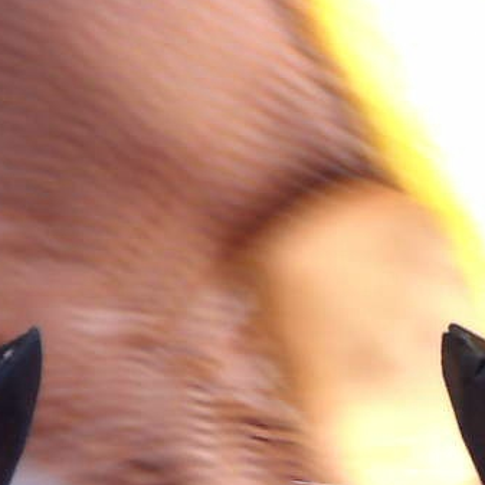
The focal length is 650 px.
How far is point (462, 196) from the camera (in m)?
0.205
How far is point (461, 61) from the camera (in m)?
0.200
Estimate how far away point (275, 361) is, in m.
0.210
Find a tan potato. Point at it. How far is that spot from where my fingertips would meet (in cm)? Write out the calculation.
Where the fingertips would meet: at (243, 349), depth ≈ 13.3 cm
Tan potato: at (359, 281), depth ≈ 20.7 cm
Forward = object depth - fingertip depth = 20.7 - 13.3 = 7.4 cm
Right of the fingertips ≈ 3.6 cm
Down from the fingertips ≈ -0.7 cm
Distance = sqrt(forward^2 + right^2 + down^2) = sqrt(7.4^2 + 3.6^2 + (-0.7)^2) = 8.3 cm
